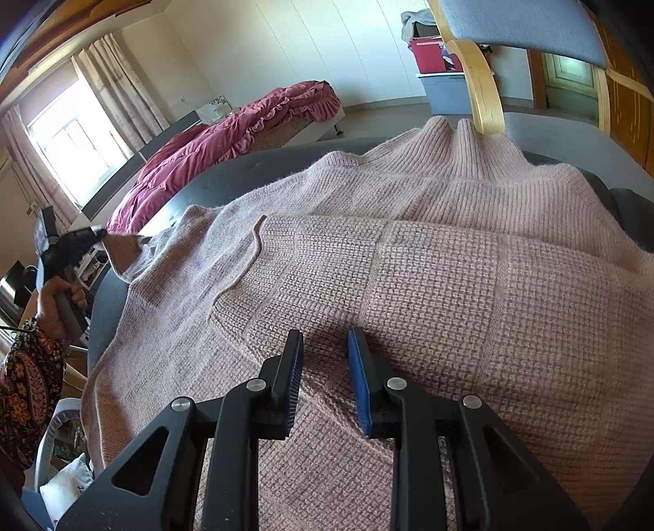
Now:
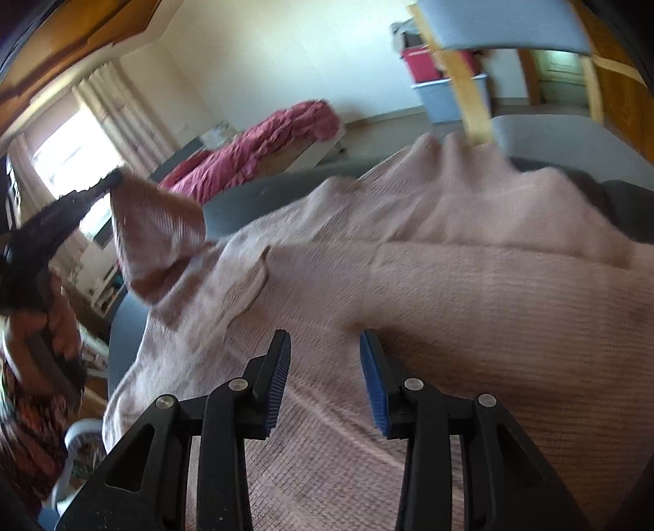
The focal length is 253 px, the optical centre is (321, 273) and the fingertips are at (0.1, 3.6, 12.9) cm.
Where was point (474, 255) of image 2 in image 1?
[492, 242]
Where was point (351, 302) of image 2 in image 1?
[355, 283]
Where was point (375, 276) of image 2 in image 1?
[382, 256]
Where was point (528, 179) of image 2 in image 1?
[545, 172]
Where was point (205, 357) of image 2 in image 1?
[188, 334]
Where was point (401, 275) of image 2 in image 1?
[412, 256]
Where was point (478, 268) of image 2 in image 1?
[496, 255]
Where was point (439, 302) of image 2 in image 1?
[455, 289]
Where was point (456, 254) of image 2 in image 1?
[473, 239]
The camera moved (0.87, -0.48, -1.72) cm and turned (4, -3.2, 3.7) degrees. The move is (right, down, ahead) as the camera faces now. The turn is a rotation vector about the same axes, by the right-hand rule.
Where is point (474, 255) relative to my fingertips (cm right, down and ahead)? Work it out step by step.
Match in image 1: (492, 242)
Lens distortion: too large to triangulate
Depth by eye ≈ 12.1 cm
Right of the camera ≈ 8.4 cm
Down from the camera ≈ -1.0 cm
From the fingertips = (right, down, depth) − fingertips = (8.4, -1.0, 12.1) − (0.1, 3.6, 12.9) = (8.3, -4.6, -0.8) cm
Would the fingertips close on that exact spot? no
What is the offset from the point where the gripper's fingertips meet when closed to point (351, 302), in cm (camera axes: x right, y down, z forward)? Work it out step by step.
Match in image 1: (355, 283)
Lens distortion: small
With the camera's turn undone = (355, 283) rotated by (-4, 3.2, -3.7) degrees = (371, 298)
Shift in x = 371 − 351 = 20 px
Pixels from centre = 371 − 321 = 50 px
Depth = (focal length × move right − pixels from centre × move ahead) / shift = (253 × 0.87 − 50 × (-1.72)) / 20 = (220.11 − (-86)) / 20 = 306.11 / 20 = 15.3 cm
Right of the camera = (x − centre x) × depth / focal length = (351 − 321) × 15.3 / 253 = 1.8 cm
Down from the camera = (y − centre y) × depth / focal length = (302 − 273) × 15.3 / 253 = 1.8 cm
From the fingertips = (right, down, depth) − fingertips = (1.8, 1.8, 15.3) − (0.1, 3.6, 12.9) = (1.7, -1.8, 2.4) cm
Would the fingertips close on that exact spot? no
